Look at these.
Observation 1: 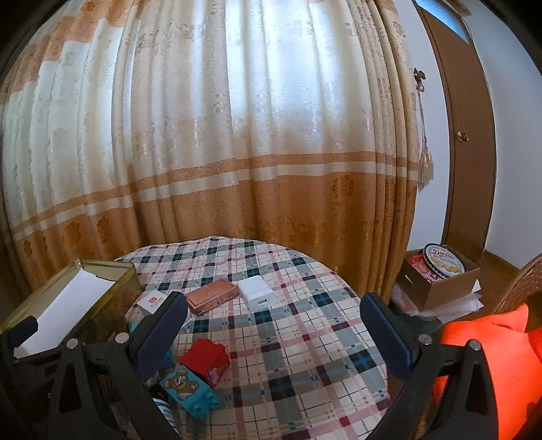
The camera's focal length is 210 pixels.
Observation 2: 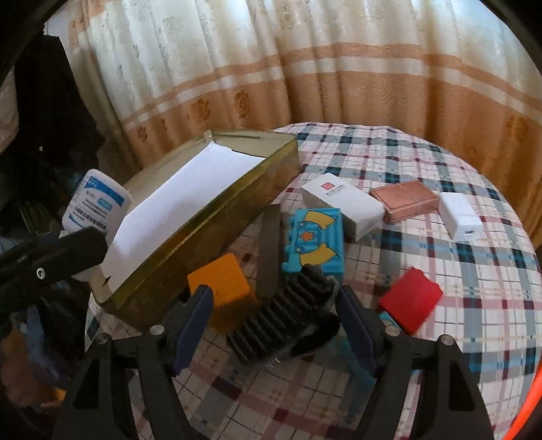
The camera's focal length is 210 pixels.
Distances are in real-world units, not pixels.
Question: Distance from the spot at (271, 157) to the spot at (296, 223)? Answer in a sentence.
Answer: The distance from the spot at (296, 223) to the spot at (271, 157) is 8.7 cm.

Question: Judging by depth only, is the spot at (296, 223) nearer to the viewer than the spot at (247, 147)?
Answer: Yep.

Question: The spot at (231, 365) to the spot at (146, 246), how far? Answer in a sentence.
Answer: A straight line from the spot at (231, 365) to the spot at (146, 246) would be 16.8 cm long.

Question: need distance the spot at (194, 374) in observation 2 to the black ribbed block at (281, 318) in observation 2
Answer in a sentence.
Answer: The estimated distance from the black ribbed block at (281, 318) in observation 2 to the spot at (194, 374) in observation 2 is 8.6 cm.

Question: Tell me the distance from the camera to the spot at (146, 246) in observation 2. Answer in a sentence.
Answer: The z-distance from the camera to the spot at (146, 246) in observation 2 is 21.2 cm.

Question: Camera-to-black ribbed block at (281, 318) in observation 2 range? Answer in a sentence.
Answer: The distance from the camera to the black ribbed block at (281, 318) in observation 2 comes out to 10.1 cm.

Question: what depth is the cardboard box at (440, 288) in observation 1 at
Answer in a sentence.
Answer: In camera coordinates, the cardboard box at (440, 288) in observation 1 has a depth of 58.5 cm.

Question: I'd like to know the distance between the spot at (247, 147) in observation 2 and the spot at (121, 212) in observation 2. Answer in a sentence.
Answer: The distance of the spot at (247, 147) in observation 2 from the spot at (121, 212) in observation 2 is about 26.4 cm.

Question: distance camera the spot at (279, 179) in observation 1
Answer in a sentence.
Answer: Relative to the camera, the spot at (279, 179) in observation 1 sits at a depth of 60.4 cm.

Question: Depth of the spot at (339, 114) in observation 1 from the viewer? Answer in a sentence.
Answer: The depth of the spot at (339, 114) in observation 1 is 57.2 cm.

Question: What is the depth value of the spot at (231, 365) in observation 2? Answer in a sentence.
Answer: In camera coordinates, the spot at (231, 365) in observation 2 has a depth of 12.2 cm.

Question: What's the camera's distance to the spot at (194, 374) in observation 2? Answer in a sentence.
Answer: The camera is separated from the spot at (194, 374) in observation 2 by 11.8 cm.

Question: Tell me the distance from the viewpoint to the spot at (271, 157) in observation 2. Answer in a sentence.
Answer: Looking through the camera, the spot at (271, 157) in observation 2 is about 21.0 cm away.

